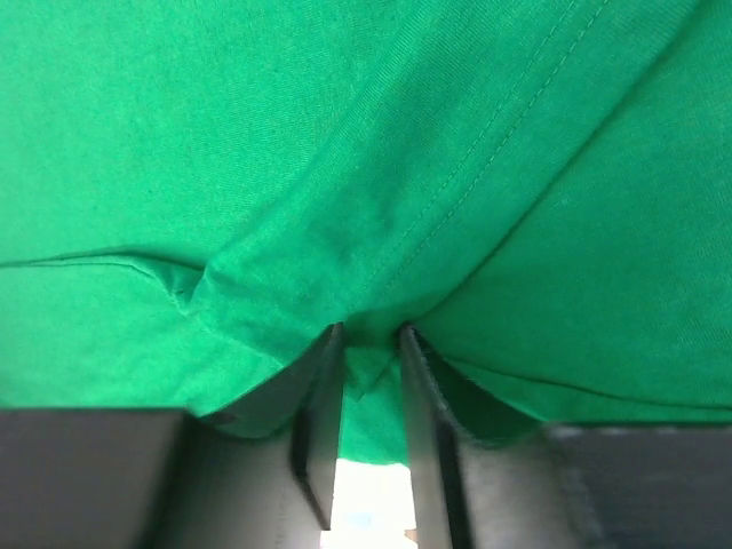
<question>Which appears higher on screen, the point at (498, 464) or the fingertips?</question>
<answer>The fingertips.</answer>
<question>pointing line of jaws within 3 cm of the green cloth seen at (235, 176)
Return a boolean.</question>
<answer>False</answer>
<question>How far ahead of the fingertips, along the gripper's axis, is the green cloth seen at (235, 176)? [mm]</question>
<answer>47 mm forward.</answer>
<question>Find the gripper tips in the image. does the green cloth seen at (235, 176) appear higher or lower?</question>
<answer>Higher.</answer>
